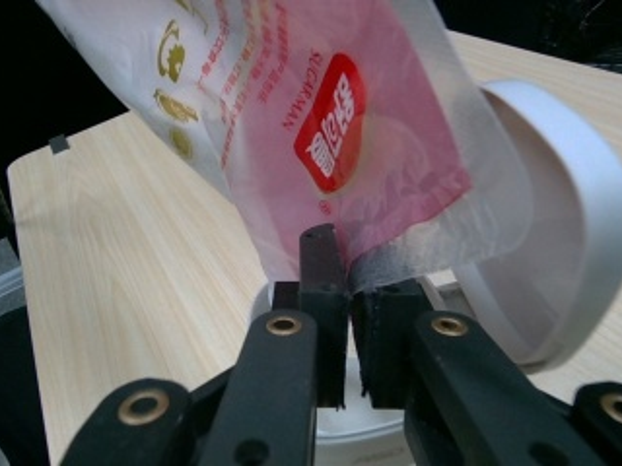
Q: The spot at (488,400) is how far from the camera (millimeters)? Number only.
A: 57
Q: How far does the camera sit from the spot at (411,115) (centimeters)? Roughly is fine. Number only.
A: 8
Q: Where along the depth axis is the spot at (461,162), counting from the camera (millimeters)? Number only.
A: 71
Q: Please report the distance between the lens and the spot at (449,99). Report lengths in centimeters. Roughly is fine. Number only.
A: 7
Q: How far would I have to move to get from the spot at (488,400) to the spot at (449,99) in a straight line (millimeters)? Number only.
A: 46
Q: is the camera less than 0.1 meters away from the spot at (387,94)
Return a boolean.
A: True
